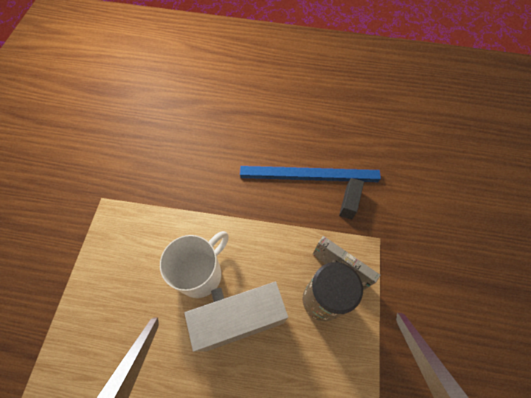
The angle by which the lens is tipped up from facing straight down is 25°.
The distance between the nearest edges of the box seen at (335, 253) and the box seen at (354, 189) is 0.075 m.
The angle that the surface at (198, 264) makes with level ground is 0°.
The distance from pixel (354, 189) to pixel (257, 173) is 0.178 m.
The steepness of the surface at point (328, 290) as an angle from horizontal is 0°.
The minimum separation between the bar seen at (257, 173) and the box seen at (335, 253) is 0.134 m.
